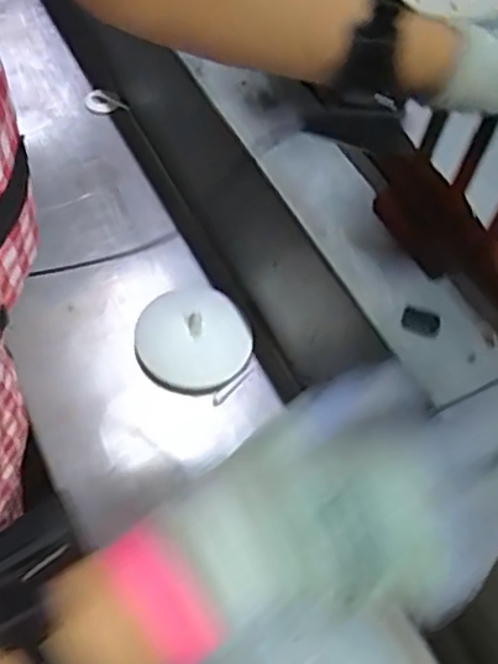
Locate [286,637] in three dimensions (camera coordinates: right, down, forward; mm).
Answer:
(31, 257, 605)

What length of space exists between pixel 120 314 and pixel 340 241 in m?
0.276

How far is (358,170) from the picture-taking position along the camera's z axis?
2.158 ft

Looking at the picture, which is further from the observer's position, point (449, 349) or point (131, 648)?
point (449, 349)

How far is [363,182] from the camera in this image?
0.653 meters

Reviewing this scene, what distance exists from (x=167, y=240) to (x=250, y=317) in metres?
0.148

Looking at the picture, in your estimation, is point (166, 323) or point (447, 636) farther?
point (166, 323)

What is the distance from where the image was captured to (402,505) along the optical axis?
27.5cm

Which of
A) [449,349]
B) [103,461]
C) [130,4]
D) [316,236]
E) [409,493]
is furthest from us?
[103,461]

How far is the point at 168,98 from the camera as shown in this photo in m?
0.788

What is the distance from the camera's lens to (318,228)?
0.622 meters

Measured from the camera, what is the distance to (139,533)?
0.288 metres

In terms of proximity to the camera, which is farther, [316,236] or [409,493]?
[316,236]

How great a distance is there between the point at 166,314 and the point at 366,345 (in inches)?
9.65

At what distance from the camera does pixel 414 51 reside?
41.2 cm

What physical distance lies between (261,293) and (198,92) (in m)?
0.224

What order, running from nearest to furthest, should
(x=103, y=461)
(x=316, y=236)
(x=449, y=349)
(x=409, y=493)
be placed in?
(x=409, y=493), (x=449, y=349), (x=316, y=236), (x=103, y=461)

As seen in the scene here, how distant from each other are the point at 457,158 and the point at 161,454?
1.276 feet

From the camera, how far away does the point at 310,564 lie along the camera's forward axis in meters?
0.273

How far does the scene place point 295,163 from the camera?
660 mm

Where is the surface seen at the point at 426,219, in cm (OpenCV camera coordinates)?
(15.9, -10.1, 61.9)

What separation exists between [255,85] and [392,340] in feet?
1.040

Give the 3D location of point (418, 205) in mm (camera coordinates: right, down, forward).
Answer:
(153, -114, 626)
